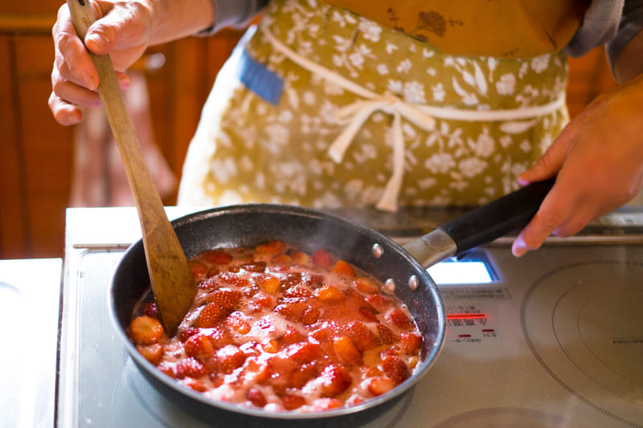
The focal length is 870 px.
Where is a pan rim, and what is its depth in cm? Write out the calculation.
Position in the image: (264, 413)
Edges: (109, 302), (444, 331)
Span in pixels = sqrt((444 - 109)**2 + (331 - 302)**2) = 336 px
Actual span ~ 23.6 cm
Depth = focal length * actual span / span in pixels = 870 * 23.6 / 336 = 61.1 cm
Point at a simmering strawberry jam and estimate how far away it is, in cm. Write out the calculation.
Position in the image: (284, 332)
Edges: (132, 323), (421, 340)
Span in pixels = sqrt((421 - 132)**2 + (340 - 323)**2) = 289 px
Actual span ~ 22.9 cm
Depth = focal length * actual span / span in pixels = 870 * 22.9 / 289 = 68.9 cm
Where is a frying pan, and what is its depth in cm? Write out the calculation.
Position in the image: (349, 250)
Edges: (117, 331), (538, 205)
Span in pixels = sqrt((538 - 117)**2 + (331 - 205)**2) = 439 px
Actual span ~ 37.8 cm
Depth = focal length * actual span / span in pixels = 870 * 37.8 / 439 = 74.9 cm
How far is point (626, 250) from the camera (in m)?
0.857
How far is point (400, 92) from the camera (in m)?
0.888
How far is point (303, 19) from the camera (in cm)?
89.0
